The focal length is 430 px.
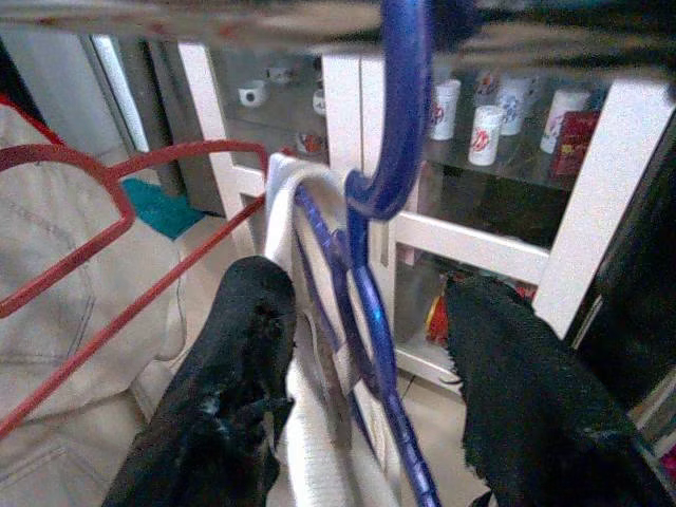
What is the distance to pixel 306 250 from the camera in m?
0.14

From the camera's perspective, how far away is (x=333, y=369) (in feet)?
0.44

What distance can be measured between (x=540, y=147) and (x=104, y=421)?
0.63 metres

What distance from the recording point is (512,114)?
651 millimetres

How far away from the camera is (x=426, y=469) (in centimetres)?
9.8

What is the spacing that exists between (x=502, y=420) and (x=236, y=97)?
0.85 metres

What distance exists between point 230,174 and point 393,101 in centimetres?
85.0

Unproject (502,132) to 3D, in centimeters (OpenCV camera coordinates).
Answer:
(24.6, -17.4, 64.4)

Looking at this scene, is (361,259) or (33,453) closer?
(361,259)

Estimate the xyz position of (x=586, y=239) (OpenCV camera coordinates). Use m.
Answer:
(0.318, -0.011, 0.548)

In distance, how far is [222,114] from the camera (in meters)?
0.81

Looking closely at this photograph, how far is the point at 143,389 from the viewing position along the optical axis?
43.5 cm

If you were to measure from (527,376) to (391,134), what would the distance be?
0.143ft

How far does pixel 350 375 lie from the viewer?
13.2 cm

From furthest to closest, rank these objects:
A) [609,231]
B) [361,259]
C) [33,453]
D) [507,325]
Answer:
[609,231]
[33,453]
[361,259]
[507,325]

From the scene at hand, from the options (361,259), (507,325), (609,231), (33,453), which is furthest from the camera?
(609,231)

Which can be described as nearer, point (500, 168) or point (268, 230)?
point (268, 230)

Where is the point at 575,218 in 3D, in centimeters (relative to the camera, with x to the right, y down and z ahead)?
(30.1, -3.8, 54.5)

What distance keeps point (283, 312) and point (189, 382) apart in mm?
23

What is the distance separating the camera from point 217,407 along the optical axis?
0.195ft

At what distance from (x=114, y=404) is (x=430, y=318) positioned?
63.4cm

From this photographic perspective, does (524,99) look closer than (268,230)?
No

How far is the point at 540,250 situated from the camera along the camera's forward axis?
614 millimetres
